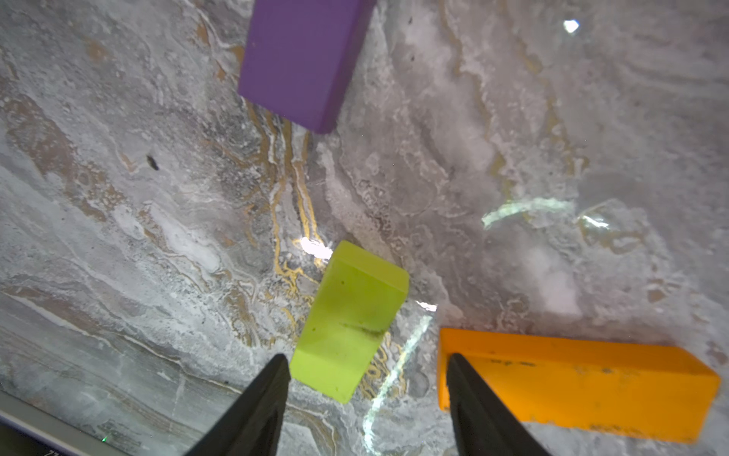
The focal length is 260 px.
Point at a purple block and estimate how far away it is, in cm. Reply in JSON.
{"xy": [299, 59], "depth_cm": 7.3}
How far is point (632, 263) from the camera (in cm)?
8.9
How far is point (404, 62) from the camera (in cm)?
8.2
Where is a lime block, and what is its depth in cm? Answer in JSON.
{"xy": [351, 320], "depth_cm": 9.7}
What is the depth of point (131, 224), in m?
0.120
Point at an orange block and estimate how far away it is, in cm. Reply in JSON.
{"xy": [571, 387], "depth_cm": 9.1}
